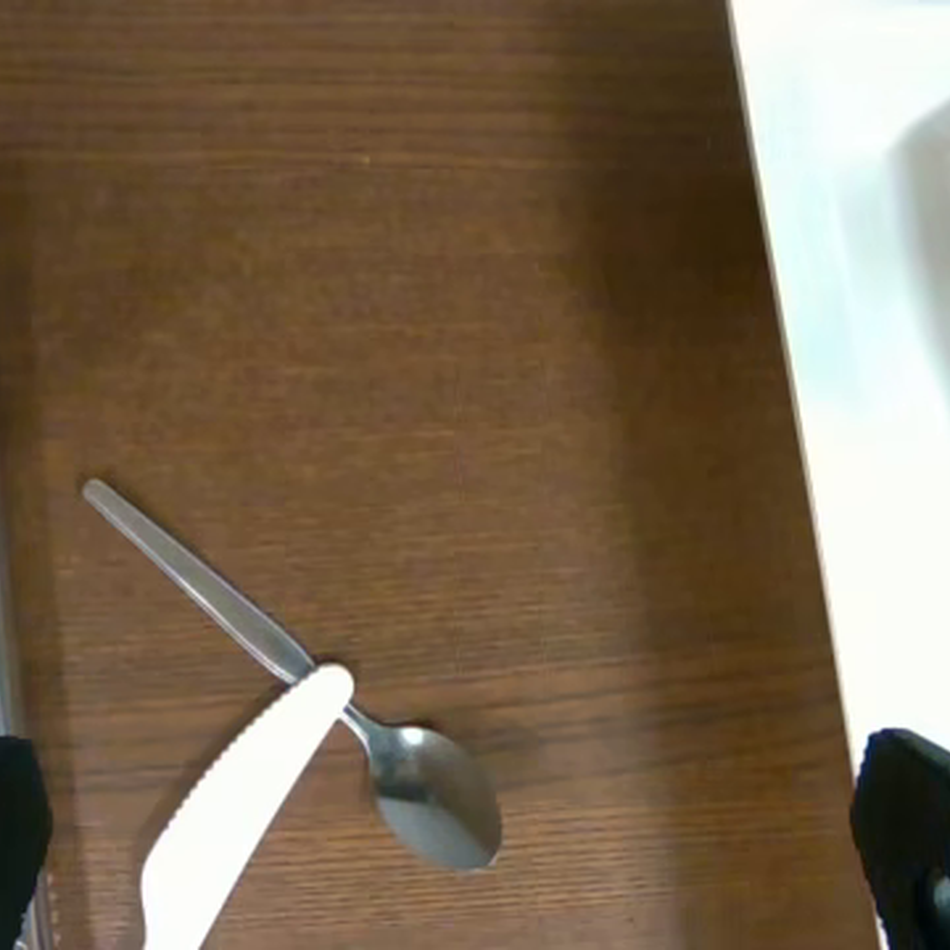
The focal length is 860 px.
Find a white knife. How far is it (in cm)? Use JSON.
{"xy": [204, 845], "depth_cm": 21.7}
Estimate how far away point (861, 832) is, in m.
0.095
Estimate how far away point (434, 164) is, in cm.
24.0
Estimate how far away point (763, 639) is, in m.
0.233
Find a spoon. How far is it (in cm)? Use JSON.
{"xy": [439, 806], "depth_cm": 21.0}
